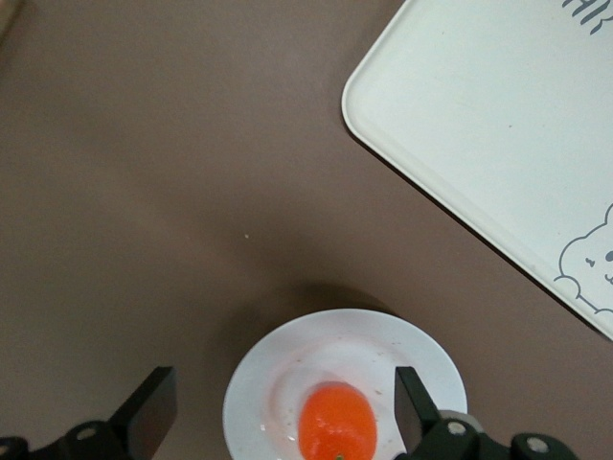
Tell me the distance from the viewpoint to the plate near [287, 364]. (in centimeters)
About 35.7 centimeters from the camera.
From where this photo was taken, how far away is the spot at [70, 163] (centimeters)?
Estimated at 32.2 centimeters.
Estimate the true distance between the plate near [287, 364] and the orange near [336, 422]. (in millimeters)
It's about 68 millimeters.
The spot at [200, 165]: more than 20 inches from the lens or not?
nope
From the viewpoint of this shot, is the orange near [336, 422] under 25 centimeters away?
nope
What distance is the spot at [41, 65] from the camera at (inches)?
Roughly 12.0 inches.
